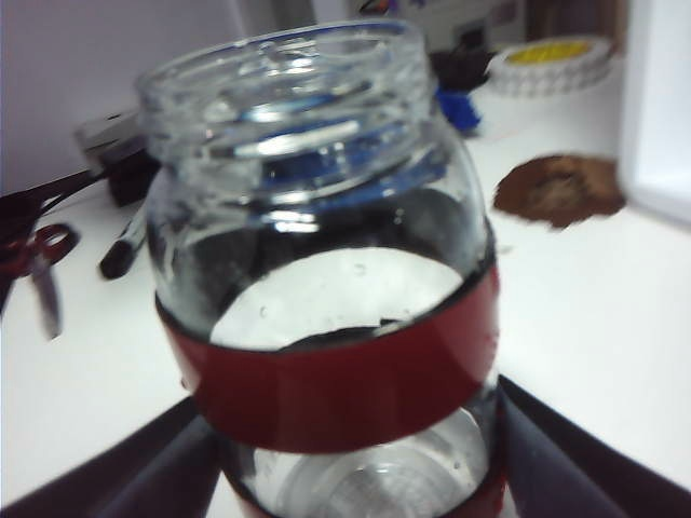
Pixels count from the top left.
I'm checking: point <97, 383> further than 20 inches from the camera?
No.
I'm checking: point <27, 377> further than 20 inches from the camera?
No.
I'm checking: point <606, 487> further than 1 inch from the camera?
Yes.
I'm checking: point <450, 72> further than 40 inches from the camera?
No.
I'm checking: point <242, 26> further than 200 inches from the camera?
No.
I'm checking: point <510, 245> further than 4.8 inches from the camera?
Yes.
